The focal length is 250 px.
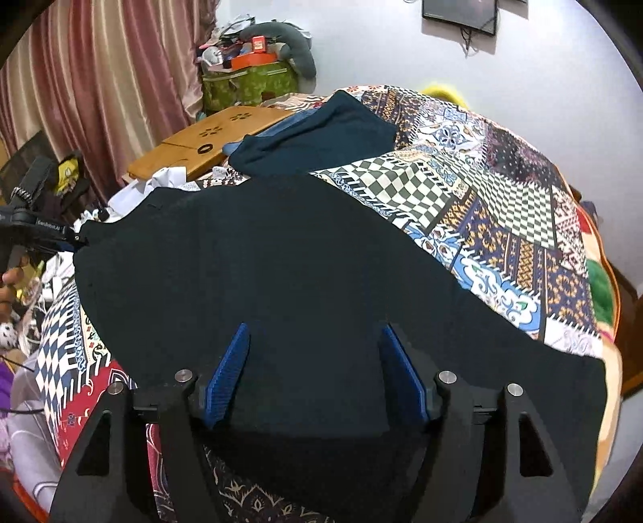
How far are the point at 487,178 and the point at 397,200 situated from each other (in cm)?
27.5

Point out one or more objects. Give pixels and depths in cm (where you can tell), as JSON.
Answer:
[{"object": "dark pants", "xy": [281, 290]}, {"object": "patchwork bedspread", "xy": [502, 209], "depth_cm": 34.0}]

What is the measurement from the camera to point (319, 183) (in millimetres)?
244

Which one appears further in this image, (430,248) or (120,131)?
(120,131)

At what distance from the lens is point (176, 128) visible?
1.289 metres

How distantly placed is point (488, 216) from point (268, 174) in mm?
364

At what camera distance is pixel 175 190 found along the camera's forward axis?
33.2 cm

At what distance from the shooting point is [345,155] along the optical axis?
1.413 feet

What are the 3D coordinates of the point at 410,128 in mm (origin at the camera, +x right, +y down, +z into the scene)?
(245, -356, 534)

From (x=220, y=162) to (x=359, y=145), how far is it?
362 millimetres

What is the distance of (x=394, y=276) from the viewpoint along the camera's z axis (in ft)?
0.571

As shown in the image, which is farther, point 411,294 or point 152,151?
point 152,151

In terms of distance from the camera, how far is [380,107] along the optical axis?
57.3cm

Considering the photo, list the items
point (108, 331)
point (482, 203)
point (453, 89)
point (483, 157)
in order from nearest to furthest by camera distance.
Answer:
point (108, 331), point (482, 203), point (483, 157), point (453, 89)

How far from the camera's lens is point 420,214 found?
0.881 feet

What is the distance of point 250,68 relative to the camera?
1079mm

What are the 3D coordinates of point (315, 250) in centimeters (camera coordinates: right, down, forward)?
(0.1, -1.2, 18.6)

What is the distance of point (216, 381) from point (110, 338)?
136mm
